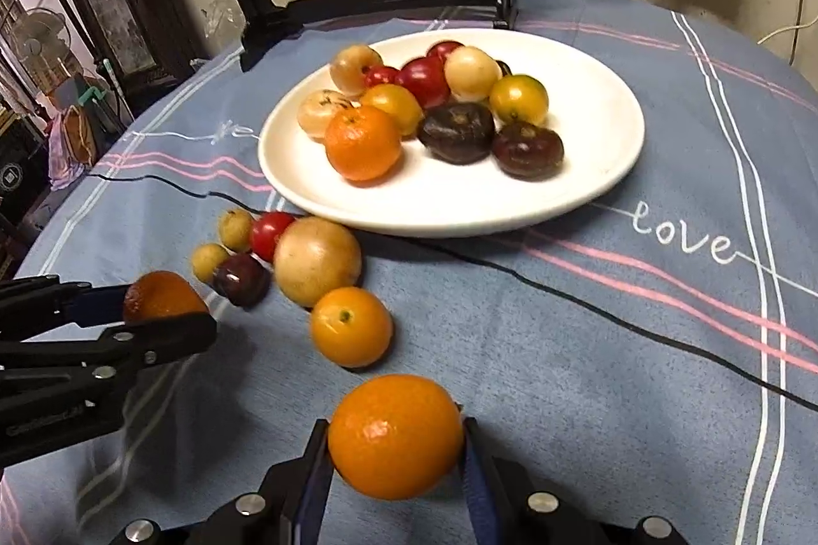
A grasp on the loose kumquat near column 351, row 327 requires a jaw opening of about 4 centimetres.
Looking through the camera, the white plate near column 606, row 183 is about 16 centimetres away.
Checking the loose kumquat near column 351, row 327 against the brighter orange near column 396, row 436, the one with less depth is the brighter orange.
